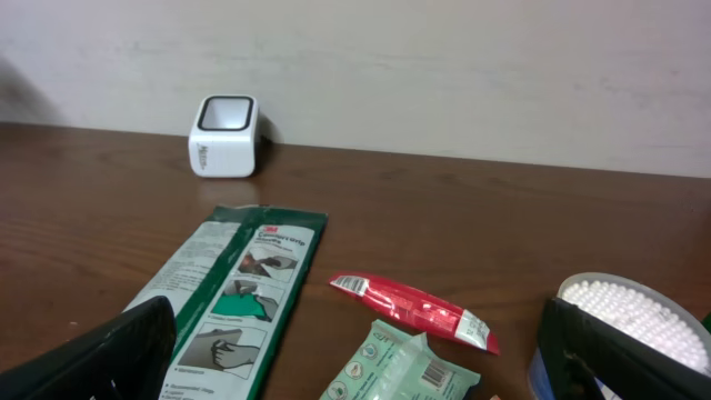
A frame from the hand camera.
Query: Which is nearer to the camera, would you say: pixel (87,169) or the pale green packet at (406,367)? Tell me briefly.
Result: The pale green packet at (406,367) sits closer.
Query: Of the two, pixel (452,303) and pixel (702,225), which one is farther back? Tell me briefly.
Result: That would be pixel (702,225).
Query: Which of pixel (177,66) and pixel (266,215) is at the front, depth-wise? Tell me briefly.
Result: Pixel (266,215), by the look of it.
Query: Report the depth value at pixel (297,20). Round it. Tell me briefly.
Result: I'd say 53 centimetres.
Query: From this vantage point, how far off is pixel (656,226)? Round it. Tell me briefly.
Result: The depth is 46 centimetres.
